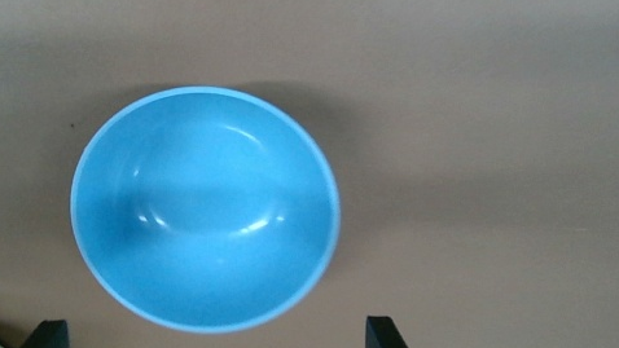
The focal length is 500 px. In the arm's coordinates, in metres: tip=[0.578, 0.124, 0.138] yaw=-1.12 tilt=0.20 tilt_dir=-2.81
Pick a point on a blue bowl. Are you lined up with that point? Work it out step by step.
Blue bowl: pixel (205, 198)
Going straight down, the gripper lands at: (239, 177)
Error right in the image ≈ -0.020 m
Error up in the image ≈ -0.014 m
Image right, in the arm's axes = (cos(yaw), sin(yaw)) = (cos(-1.12), sin(-1.12)) = (0.436, -0.900)
Image up, in the arm's axes = (-sin(yaw), cos(yaw)) = (0.900, 0.436)
Move = error right × image right + error up × image up = -0.020 × (0.436, -0.900) + (-0.014) × (0.900, 0.436) = (-0.021, 0.012) m
New position = tip + move = (0.578, 0.124) + (-0.021, 0.012) = (0.557, 0.136) m
Distance to move = √((-0.021)² + 0.012²) = 0.024 m
Lined up (within 0.02 m)? 0.024 ≥ 0.02, so no
